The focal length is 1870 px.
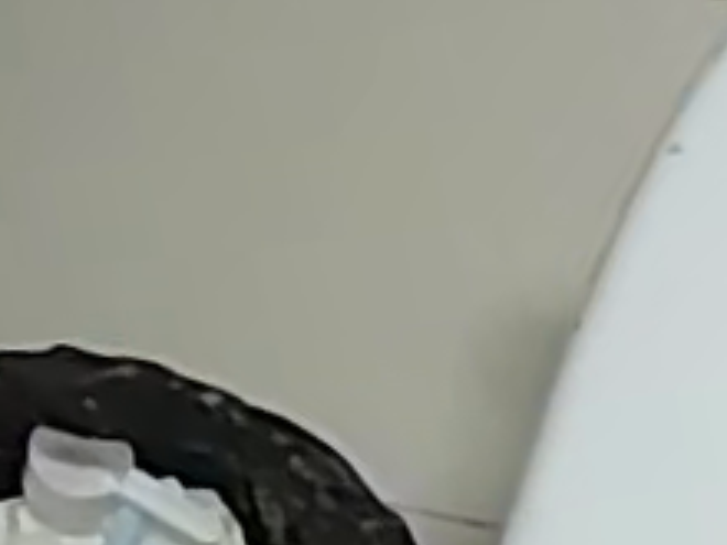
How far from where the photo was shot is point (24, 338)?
2.738ft

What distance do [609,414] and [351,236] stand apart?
357 mm

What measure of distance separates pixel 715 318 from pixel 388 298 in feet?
1.17

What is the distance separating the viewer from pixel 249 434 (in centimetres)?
65.3

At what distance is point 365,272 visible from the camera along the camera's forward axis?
83.3 centimetres

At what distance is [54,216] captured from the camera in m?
0.81

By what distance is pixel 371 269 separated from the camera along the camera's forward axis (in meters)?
0.83

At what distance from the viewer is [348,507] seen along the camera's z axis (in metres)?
0.63

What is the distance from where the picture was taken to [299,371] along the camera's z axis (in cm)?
85.2

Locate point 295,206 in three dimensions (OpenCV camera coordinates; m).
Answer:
(-0.029, -0.028, 0.816)

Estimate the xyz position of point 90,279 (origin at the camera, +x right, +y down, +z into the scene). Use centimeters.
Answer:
(-11.9, 0.3, 82.0)

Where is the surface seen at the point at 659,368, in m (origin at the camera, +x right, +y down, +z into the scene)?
(0.077, 0.025, 0.485)

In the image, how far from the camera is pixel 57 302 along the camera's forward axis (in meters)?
0.82

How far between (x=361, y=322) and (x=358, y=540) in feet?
0.75

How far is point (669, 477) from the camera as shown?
0.47m
